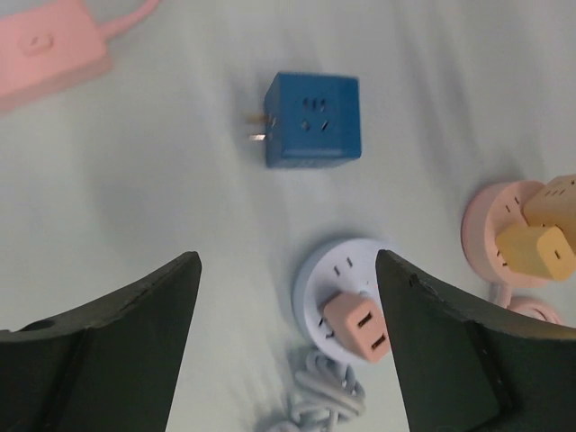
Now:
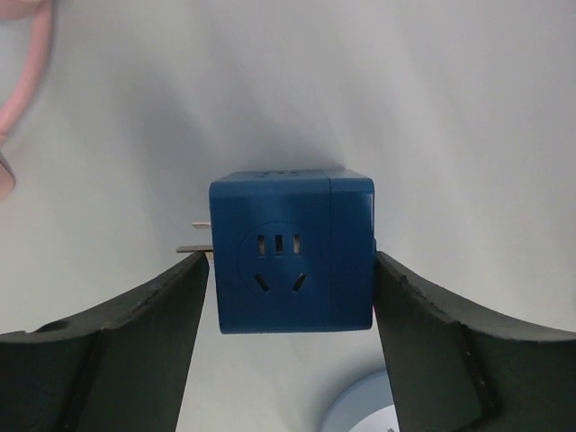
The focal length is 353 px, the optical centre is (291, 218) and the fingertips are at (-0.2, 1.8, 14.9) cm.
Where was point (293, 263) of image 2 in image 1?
[321, 115]
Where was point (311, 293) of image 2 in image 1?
[331, 132]
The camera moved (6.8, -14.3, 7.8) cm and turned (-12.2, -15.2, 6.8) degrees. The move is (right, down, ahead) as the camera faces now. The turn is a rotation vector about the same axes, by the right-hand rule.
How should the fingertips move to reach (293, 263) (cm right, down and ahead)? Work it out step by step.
Same point in image 1: (321, 115)
Lens distortion: small
Without the rotation = (321, 115) rotated by (12.2, 15.2, -6.8) degrees = (408, 8)
Shift in y = 8 - 263 = -255 px
Pixels from centre = 8 - 218 = -210 px
Depth = (focal length * move down - pixels from centre * move ahead) / shift = (353 * (-14.3) - (-210) * 7.8) / (-255) = (-5047.9 - (-1638)) / (-255) = -3409.9 / (-255) = 13.4 cm
Right of the camera = (x - centre x) * depth / focal length = (293 - 291) * 13.4 / 353 = 0.1 cm
Down from the camera = (y - centre y) * depth / focal length = (263 - 218) * 13.4 / 353 = 1.7 cm
From the fingertips = (right, down, depth) - fingertips = (0.1, 1.7, 13.4) - (-0.2, 1.8, 14.9) = (0.3, -0.1, -1.5) cm
If I closed now, would that point be between the fingertips? maybe
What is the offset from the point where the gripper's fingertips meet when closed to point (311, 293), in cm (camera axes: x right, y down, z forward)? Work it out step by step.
Same point in image 1: (331, 132)
Lens distortion: small
Without the rotation = (331, 132) rotated by (12.2, 15.2, -6.8) degrees = (422, 26)
Shift in y = 26 - 293 = -267 px
Pixels from centre = 26 - 218 = -192 px
Depth = (focal length * move down - pixels from centre * move ahead) / shift = (353 * (-14.3) - (-192) * 7.8) / (-267) = (-5047.9 - (-1497.6)) / (-267) = -3550.3 / (-267) = 13.3 cm
Right of the camera = (x - centre x) * depth / focal length = (311 - 291) * 13.3 / 353 = 0.8 cm
Down from the camera = (y - centre y) * depth / focal length = (293 - 218) * 13.3 / 353 = 2.8 cm
From the fingertips = (right, down, depth) - fingertips = (0.8, 2.8, 13.3) - (-0.2, 1.8, 14.9) = (1.0, 1.0, -1.6) cm
If I closed now, would that point be between the fingertips? yes
